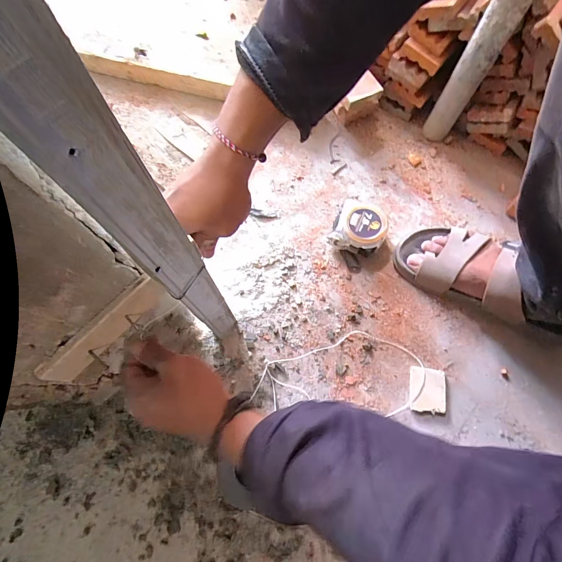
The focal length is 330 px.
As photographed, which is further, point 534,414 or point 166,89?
point 166,89

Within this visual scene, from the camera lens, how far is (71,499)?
1.329 ft

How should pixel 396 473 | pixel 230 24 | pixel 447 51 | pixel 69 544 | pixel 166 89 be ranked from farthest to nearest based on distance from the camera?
pixel 230 24 → pixel 166 89 → pixel 447 51 → pixel 69 544 → pixel 396 473

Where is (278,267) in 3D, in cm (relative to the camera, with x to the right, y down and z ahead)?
(-0.3, -2.1, 50.1)

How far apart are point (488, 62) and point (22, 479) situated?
0.807m

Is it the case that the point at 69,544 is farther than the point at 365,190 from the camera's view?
No

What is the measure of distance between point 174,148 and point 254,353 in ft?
1.212

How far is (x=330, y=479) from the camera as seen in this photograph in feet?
0.681

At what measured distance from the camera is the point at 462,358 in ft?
1.497

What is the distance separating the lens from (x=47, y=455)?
42.1 cm

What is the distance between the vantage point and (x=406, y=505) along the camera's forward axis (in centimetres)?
18.5

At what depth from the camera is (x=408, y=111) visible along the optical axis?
22.49 inches

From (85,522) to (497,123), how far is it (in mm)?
799

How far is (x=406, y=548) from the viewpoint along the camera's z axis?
0.172 m

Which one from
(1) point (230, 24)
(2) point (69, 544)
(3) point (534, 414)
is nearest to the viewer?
(2) point (69, 544)

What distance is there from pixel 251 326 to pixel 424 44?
0.478 meters

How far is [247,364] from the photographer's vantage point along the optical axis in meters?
0.455

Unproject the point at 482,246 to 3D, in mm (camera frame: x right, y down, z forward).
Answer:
(280, -48, 459)

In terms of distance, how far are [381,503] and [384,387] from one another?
0.269 metres

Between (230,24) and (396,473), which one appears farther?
(230,24)

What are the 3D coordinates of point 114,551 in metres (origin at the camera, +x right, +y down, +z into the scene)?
(-0.194, 0.314, 0.385)

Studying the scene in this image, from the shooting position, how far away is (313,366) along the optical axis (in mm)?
457

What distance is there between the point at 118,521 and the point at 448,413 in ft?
1.416
